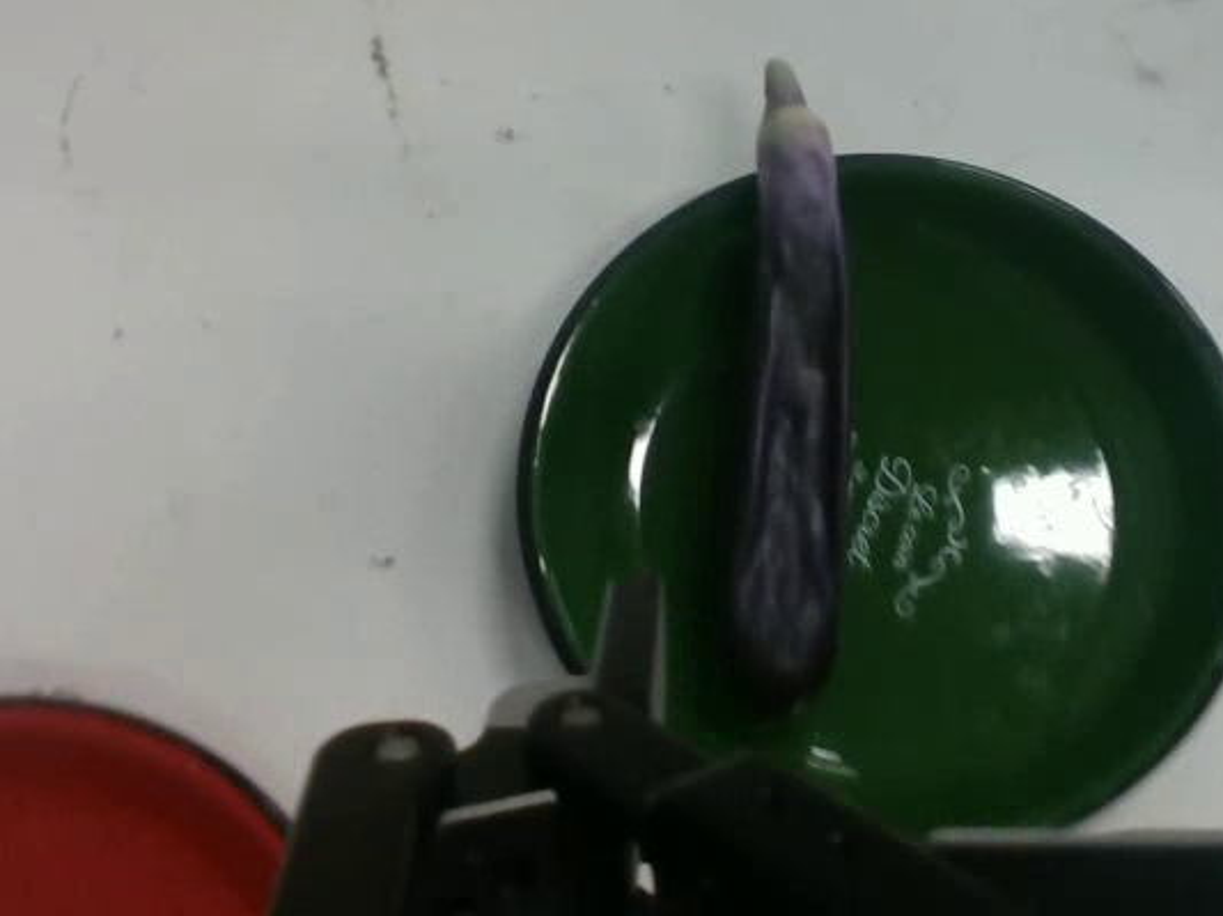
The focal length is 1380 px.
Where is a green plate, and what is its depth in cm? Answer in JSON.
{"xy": [1104, 343], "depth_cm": 45.4}
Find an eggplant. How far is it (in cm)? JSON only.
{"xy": [795, 412], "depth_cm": 41.0}
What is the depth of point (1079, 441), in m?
0.445
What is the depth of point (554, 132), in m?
0.503
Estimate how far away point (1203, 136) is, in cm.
49.5
